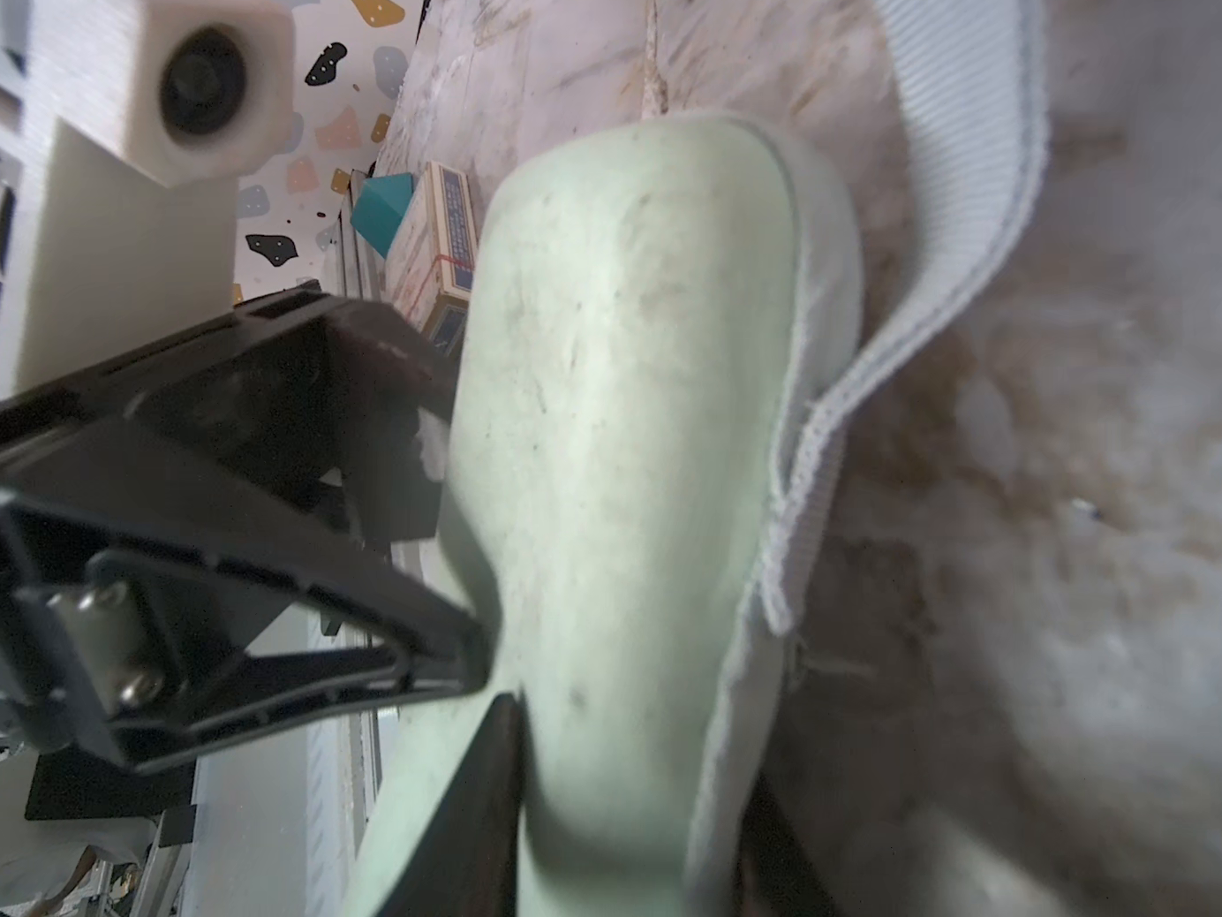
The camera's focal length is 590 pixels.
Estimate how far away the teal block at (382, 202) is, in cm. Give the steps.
Physical span ≈ 4.0 cm
Opposite edges: (366, 241), (394, 175)
Span in pixels = √((394 − 366)² + (241 − 175)²) = 72 px
Distance = focal length × physical span / span in pixels = 590 × 4.0 / 72 = 32.8 cm
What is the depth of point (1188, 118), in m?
0.068
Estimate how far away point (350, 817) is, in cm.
22.6
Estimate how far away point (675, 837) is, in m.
0.063
